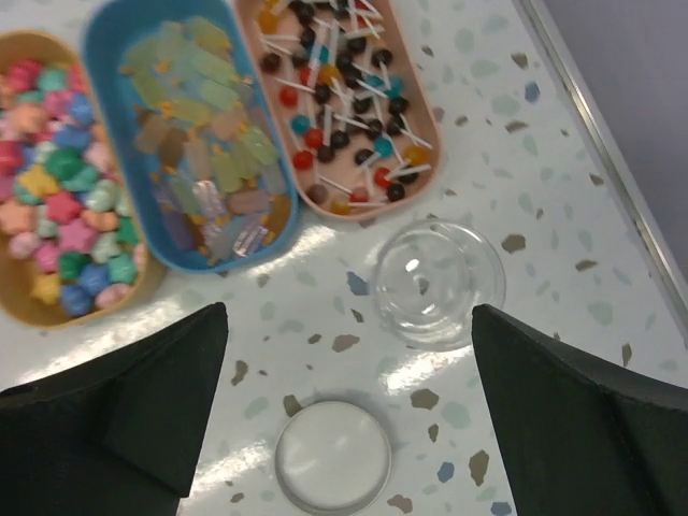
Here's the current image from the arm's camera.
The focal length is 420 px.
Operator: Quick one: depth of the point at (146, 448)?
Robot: 3.6 in or so.
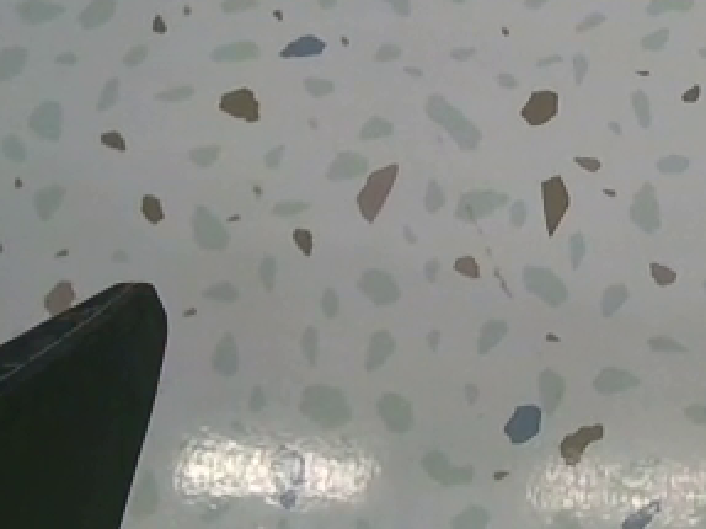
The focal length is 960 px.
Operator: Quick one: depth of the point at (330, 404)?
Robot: 14.8 in or so.
